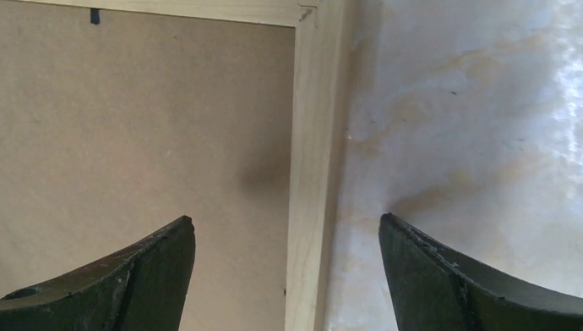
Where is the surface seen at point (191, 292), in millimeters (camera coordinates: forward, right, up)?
(221, -61, -77)

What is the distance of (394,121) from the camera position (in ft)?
0.439

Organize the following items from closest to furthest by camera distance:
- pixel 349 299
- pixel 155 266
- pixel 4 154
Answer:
pixel 155 266 < pixel 349 299 < pixel 4 154

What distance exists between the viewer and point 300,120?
0.482ft

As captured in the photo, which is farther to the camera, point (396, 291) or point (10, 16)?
point (10, 16)

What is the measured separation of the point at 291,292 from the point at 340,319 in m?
0.028

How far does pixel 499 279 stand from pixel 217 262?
15.0 cm

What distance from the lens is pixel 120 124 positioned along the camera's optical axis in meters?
0.188

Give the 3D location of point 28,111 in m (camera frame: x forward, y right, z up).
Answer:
(0.211, -0.151, 0.031)

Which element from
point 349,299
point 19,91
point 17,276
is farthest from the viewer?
point 17,276

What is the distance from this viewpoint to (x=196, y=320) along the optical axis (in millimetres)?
230

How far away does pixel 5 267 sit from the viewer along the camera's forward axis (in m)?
0.304

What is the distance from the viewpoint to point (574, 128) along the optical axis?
11.1 centimetres

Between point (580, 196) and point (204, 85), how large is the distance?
0.147m

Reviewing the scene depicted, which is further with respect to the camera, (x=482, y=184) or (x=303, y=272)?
(x=303, y=272)

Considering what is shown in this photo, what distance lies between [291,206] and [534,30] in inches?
4.35

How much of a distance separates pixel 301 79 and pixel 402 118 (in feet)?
0.133

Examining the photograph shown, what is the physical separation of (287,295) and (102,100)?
137mm

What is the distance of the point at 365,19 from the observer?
0.124 meters

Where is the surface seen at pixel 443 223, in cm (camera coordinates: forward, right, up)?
(14.1, 5.9, -2.3)

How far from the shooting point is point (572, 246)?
0.408ft

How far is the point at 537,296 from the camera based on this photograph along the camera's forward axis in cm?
7.0

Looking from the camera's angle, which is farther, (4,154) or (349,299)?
(4,154)
